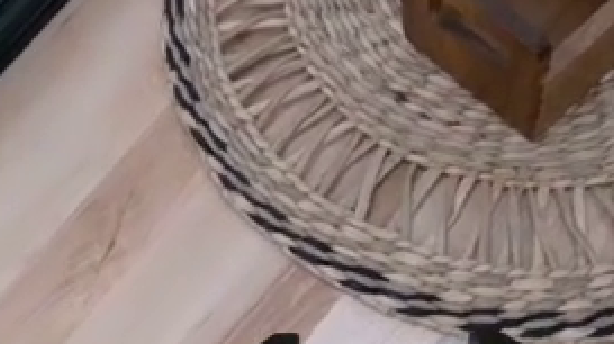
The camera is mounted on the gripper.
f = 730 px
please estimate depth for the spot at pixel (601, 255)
28.9 centimetres.
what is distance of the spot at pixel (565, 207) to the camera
29.9 centimetres.
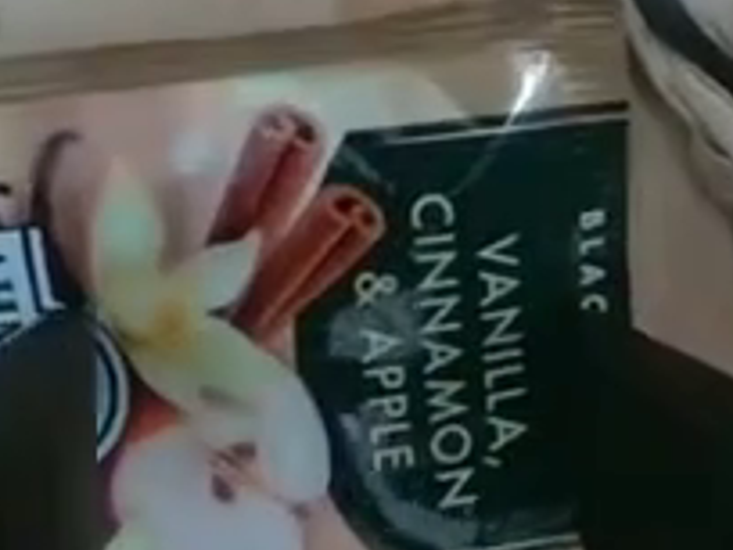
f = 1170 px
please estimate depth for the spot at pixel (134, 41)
9.2 centimetres.
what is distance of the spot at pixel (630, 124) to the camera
9.4 centimetres.
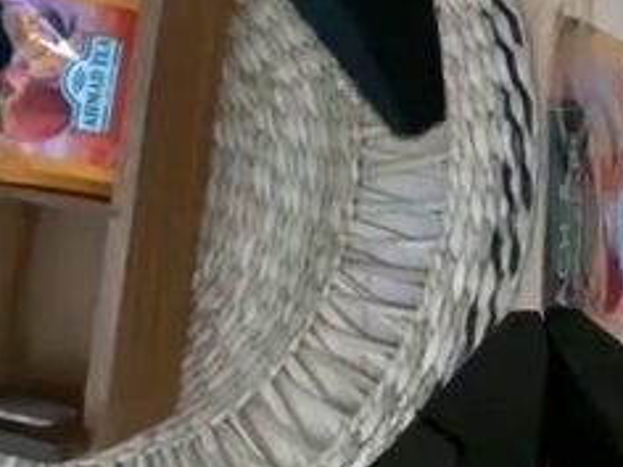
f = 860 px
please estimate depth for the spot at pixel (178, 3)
29.9 centimetres.
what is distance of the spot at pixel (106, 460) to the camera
36.6 centimetres.
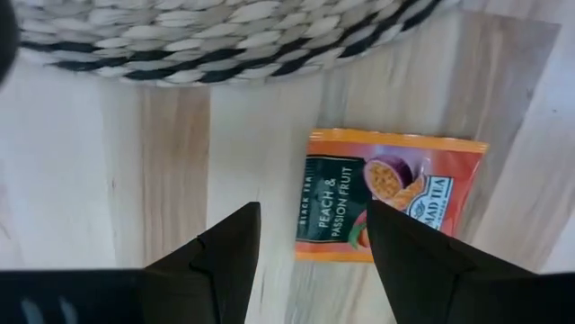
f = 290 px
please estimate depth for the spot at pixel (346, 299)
15.7 centimetres.
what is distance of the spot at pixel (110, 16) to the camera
9.9 centimetres.
